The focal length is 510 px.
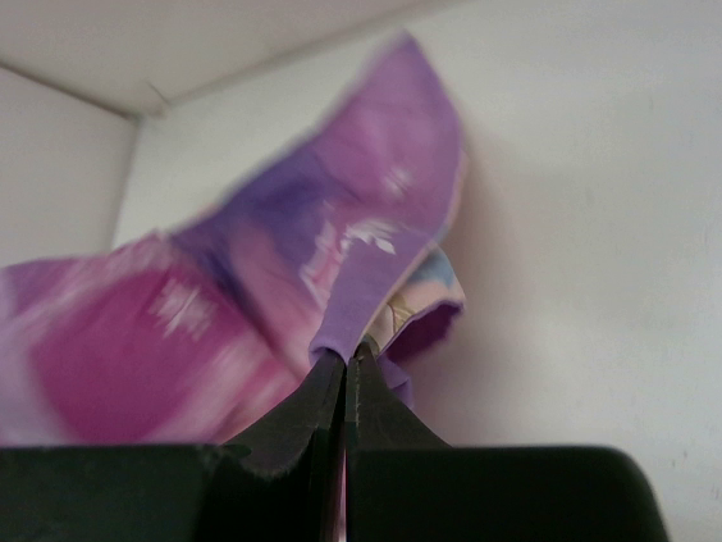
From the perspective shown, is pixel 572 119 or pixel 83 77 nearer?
pixel 572 119

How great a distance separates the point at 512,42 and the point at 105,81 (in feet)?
1.825

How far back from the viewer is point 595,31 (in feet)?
0.935

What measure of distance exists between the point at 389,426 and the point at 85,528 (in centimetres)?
6.0

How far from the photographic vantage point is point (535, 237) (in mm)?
282

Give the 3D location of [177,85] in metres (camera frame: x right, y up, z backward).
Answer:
(-0.230, 0.232, -0.640)

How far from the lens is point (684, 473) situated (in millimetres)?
211

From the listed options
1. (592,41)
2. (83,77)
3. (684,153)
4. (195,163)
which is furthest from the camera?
(83,77)

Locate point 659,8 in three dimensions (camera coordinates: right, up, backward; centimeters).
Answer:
(15.6, 13.7, -26.3)

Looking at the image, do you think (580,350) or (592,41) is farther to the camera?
(592,41)

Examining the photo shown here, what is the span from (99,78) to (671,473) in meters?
0.731

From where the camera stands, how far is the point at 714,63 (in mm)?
239

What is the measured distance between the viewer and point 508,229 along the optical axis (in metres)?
0.295

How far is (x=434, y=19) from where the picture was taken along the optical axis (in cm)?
37.5

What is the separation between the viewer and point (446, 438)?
29.2 cm

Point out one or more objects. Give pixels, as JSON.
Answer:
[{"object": "cloth", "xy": [213, 310]}]

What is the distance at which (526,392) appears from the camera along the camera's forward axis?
266 mm

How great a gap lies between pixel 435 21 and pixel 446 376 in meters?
0.256
